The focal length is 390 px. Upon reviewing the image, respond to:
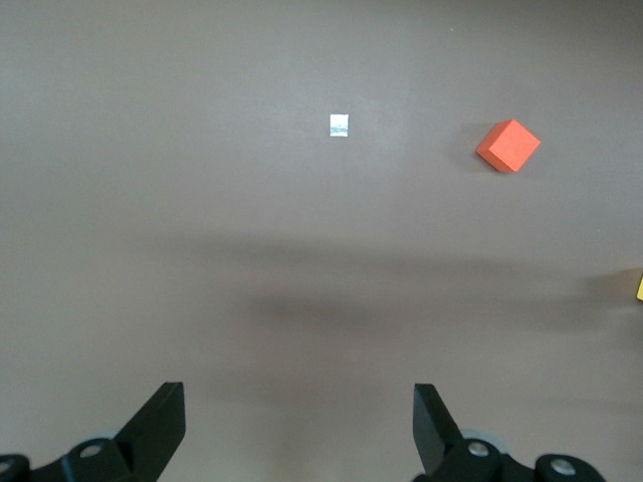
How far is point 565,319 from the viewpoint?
1.955 ft

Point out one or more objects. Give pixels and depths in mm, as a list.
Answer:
- small white tag (339, 126): 542 mm

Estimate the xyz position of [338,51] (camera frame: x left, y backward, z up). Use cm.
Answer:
(-1.8, -52.4, 26.2)

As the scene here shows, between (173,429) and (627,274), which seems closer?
(173,429)

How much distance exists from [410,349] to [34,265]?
0.584m

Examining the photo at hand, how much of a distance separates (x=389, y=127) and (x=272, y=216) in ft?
0.681

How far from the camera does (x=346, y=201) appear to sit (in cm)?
56.2

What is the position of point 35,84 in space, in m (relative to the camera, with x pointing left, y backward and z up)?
(0.397, -0.531, 0.221)

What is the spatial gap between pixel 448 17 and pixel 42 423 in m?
0.869

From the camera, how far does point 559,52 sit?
0.525 meters

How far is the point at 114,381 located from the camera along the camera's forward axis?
614 mm

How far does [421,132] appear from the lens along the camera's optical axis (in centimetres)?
54.4

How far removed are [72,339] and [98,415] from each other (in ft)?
0.437

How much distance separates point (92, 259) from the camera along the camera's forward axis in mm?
577

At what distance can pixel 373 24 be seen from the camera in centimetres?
51.8

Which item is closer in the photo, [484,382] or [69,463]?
[69,463]

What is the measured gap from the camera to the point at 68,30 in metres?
0.518

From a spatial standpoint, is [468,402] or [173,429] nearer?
[173,429]
